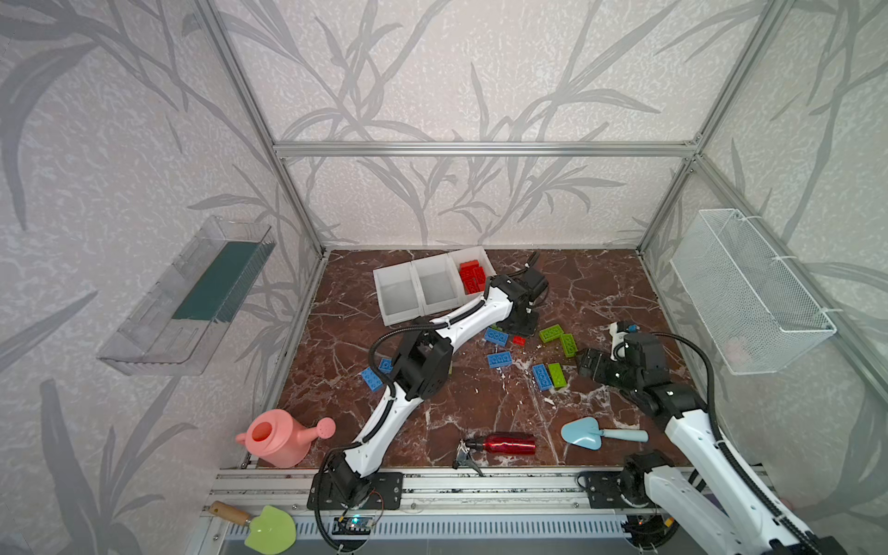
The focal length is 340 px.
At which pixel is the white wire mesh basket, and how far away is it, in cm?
(746, 315), 80.2 cm
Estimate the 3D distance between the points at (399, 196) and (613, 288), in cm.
76.3
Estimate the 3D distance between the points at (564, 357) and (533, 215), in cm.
49.5
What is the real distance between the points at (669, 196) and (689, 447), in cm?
82.2
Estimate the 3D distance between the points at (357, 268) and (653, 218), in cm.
103.2
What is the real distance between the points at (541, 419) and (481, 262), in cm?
51.8
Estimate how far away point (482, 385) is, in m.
0.911
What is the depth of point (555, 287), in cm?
112.2
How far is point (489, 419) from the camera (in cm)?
85.3
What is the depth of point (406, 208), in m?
1.145
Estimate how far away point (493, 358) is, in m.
0.935
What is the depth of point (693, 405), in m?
0.552
